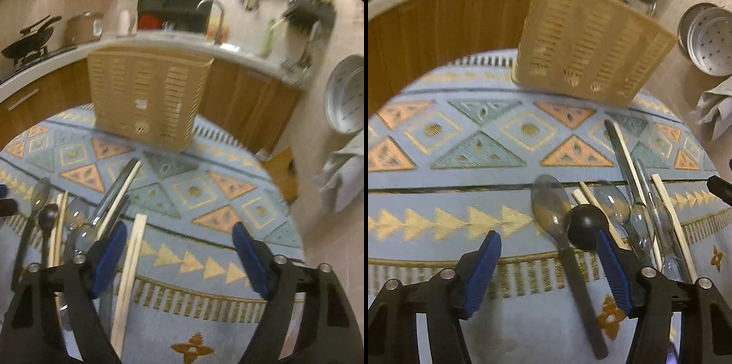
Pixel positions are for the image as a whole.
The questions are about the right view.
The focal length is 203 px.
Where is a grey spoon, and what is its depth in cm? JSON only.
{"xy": [551, 205], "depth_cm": 17.3}
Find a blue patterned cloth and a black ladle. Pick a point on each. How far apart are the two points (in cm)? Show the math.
Blue patterned cloth: at (425, 196), depth ≈ 14.5 cm
Black ladle: at (587, 222), depth ≈ 16.0 cm
Difference in the image plane ≈ 13.5 cm
Depth difference = 16.0 − 14.5 = 1.5 cm
Total distance = √(difference in the image plane² + depth difference²) = √(13.5² + 1.5²) = 13.6 cm
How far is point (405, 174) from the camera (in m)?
0.15
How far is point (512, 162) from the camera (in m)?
0.18
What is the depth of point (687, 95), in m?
0.57
